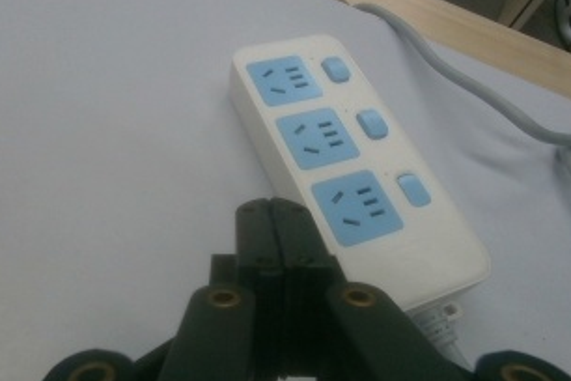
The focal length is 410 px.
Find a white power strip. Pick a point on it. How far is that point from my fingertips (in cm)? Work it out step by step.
Where the fingertips would meet: pixel (264, 229), depth ≈ 11.2 cm
White power strip: pixel (342, 161), depth ≈ 19.9 cm
Forward = object depth - fingertip depth = 19.9 - 11.2 = 8.7 cm
Right of the fingertips ≈ 4.5 cm
Down from the fingertips ≈ -2.8 cm
Total distance = √(forward² + right² + down²) = √(8.7² + 4.5² + (-2.8)²) = 10.2 cm
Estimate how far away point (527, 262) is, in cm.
21.5
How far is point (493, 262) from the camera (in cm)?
21.3
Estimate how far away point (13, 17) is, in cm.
27.0
